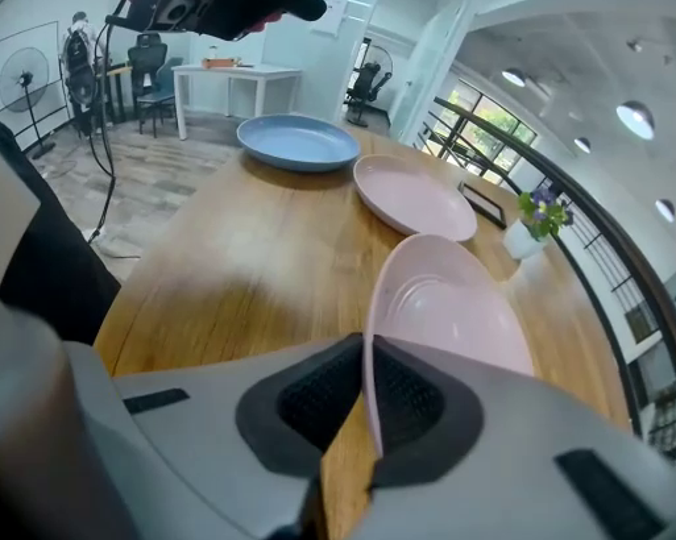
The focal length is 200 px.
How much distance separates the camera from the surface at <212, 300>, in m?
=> 0.18m
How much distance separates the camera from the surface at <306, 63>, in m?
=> 1.59m
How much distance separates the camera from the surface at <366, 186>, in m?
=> 0.32m
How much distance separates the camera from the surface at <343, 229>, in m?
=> 0.26m
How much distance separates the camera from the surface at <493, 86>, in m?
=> 2.59m
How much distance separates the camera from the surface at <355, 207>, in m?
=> 0.30m
